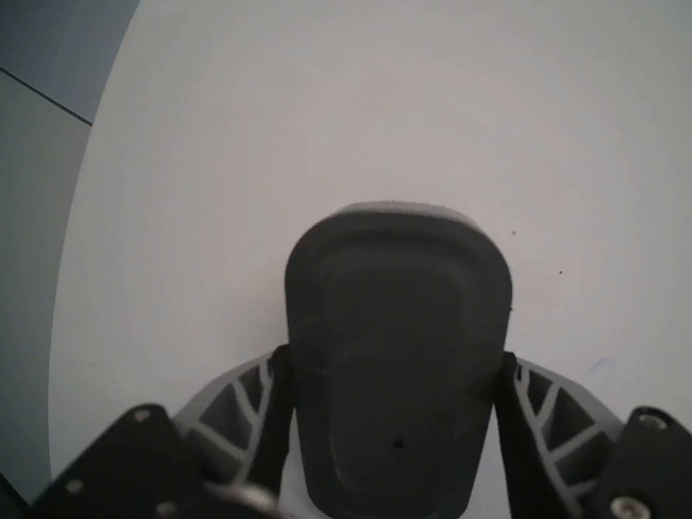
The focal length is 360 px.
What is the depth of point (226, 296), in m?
0.143
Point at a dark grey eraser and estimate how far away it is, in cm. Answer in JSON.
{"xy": [398, 370], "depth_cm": 9.8}
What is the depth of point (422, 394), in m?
0.100
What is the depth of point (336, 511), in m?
0.114
